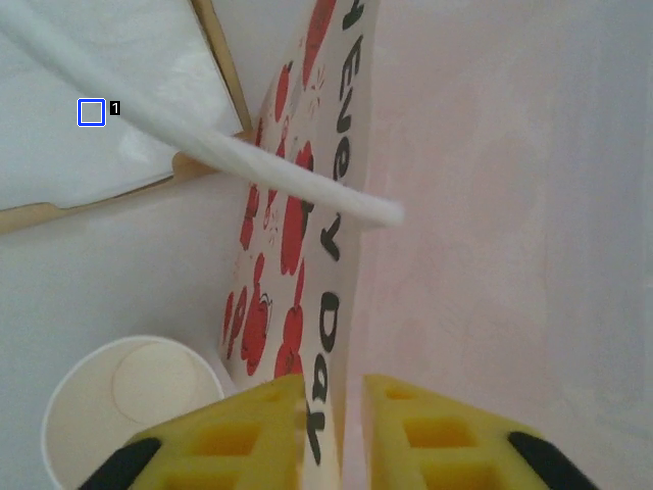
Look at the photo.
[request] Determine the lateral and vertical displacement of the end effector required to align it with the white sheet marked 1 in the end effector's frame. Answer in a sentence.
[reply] To aim the arm at the white sheet marked 1, jog it 18 centimeters left and 3 centimeters up.
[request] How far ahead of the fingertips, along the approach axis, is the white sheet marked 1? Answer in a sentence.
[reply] Along the tool axis, the white sheet marked 1 sits beyond the tool tip by 24 centimeters.
